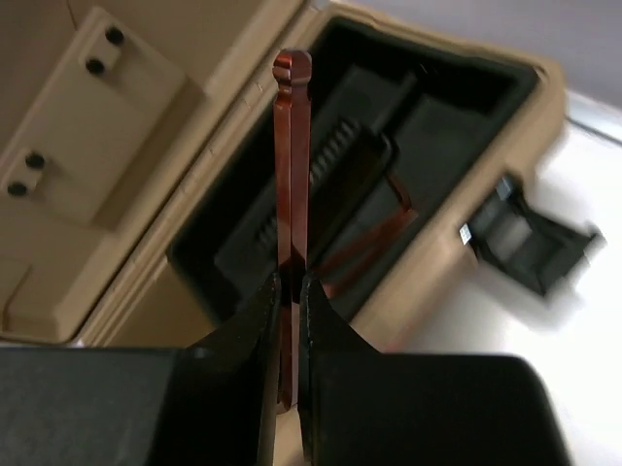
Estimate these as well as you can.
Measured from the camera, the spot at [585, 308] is 32.7 cm away.
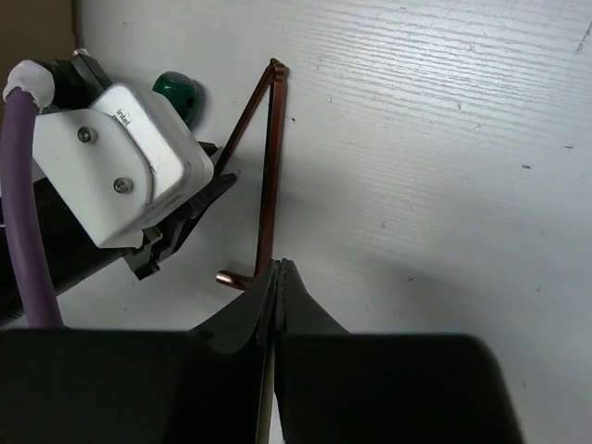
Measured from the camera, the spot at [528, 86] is 20.1 cm away.
